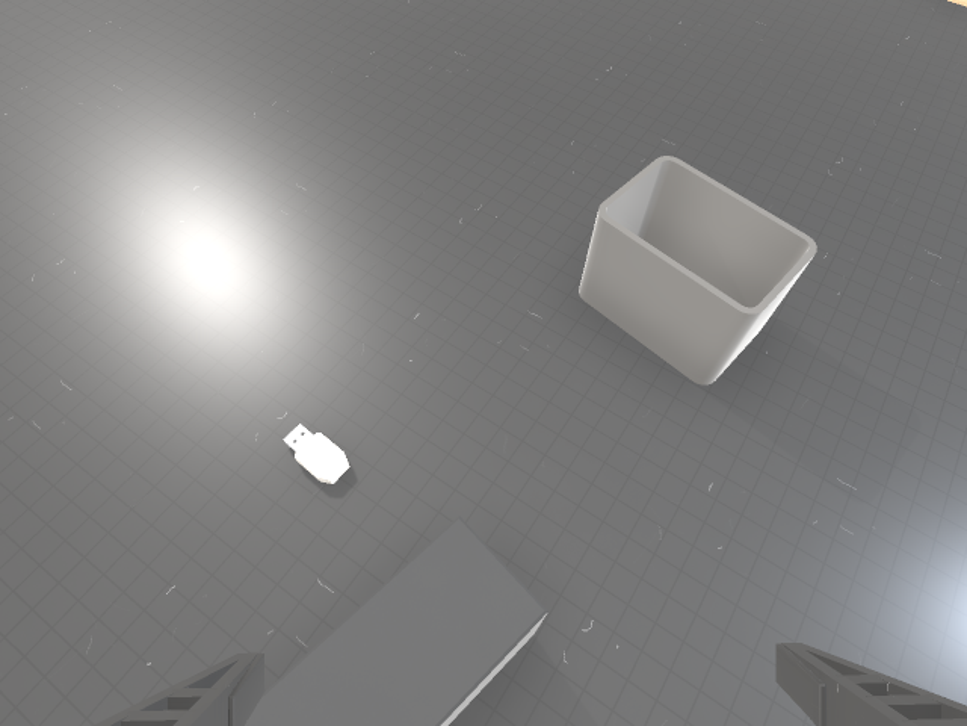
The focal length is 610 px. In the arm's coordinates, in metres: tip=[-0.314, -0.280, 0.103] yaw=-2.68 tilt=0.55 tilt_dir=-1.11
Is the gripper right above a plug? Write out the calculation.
Plug: at (318, 454)
Going straight down, the gripper lands at: (494, 702)
Error right in the picture: about -0.088 m
Error up in the picture: about 0.113 m
Picture right, in the arm's axes = (cos(yaw), sin(yaw)) = (cos(-2.68), sin(-2.68)) = (-0.895, -0.445)
Picture up, in the arm's axes = (-sin(yaw), cos(yaw)) = (0.445, -0.895)
Move = error right * picture right + error up * picture up = -0.088 * (-0.895, -0.445) + 0.113 * (0.445, -0.895) = (0.129, -0.062) m
Target = tip + move = (-0.314, -0.280) + (0.129, -0.062) = (-0.185, -0.342) m
Distance to move = sqrt(0.129^2 + (-0.062)^2) = 0.143 m
Lined up (within 0.02 m)? 0.143 >= 0.02, so no
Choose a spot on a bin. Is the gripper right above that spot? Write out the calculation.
Bin: at (701, 244)
Going straight down, the gripper lands at: (494, 702)
Error right in the picture: about 0.131 m
Error up in the picture: about 0.237 m
Picture right, in the arm's axes = (cos(yaw), sin(yaw)) = (cos(-2.68), sin(-2.68)) = (-0.895, -0.445)
Picture up, in the arm's axes = (-sin(yaw), cos(yaw)) = (0.445, -0.895)
Move = error right * picture right + error up * picture up = 0.131 * (-0.895, -0.445) + 0.237 * (0.445, -0.895) = (-0.012, -0.270) m
Target = tip + move = (-0.314, -0.280) + (-0.012, -0.270) = (-0.326, -0.550) m
Distance to move = sqrt((-0.012)^2 + (-0.270)^2) = 0.270 m
Lined up (within 0.02 m)? 0.270 >= 0.02, so no
